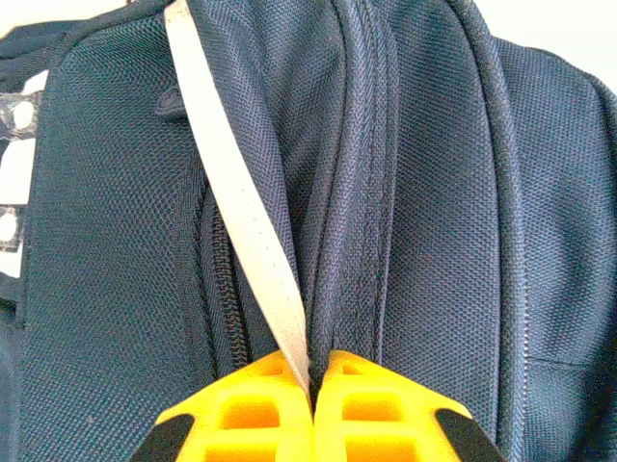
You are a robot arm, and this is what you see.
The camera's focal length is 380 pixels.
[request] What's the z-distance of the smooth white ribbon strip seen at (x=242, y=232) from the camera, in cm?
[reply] 8.3
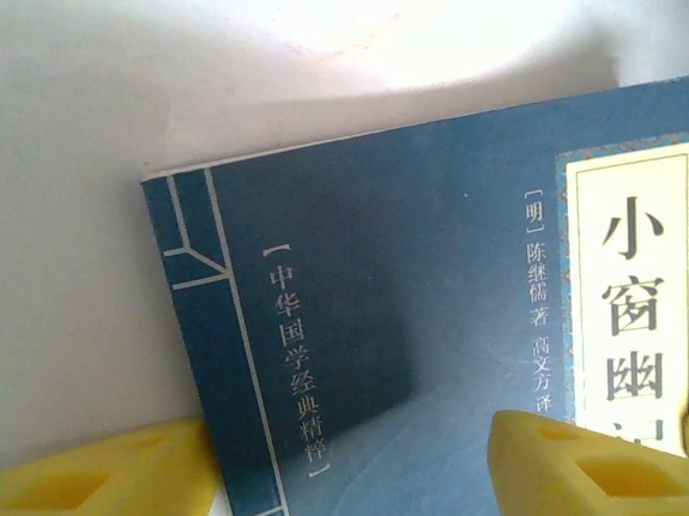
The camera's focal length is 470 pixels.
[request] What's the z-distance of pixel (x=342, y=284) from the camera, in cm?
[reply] 8.8
